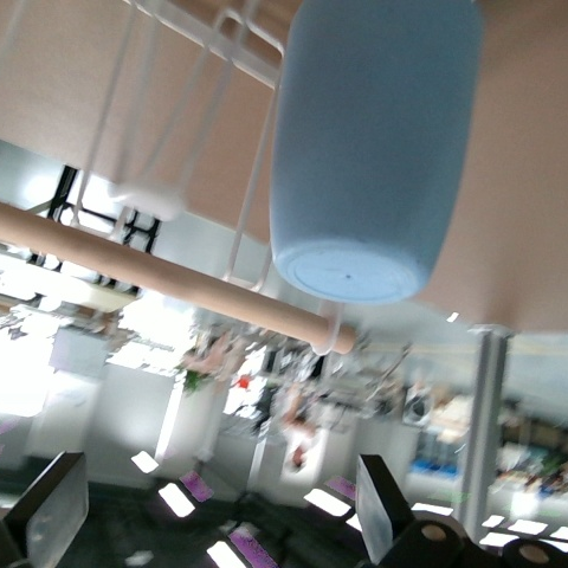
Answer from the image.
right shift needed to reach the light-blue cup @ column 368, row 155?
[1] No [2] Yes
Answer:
[2]
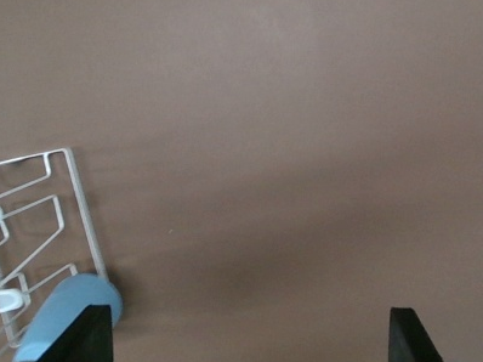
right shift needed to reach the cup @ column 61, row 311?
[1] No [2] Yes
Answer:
[1]
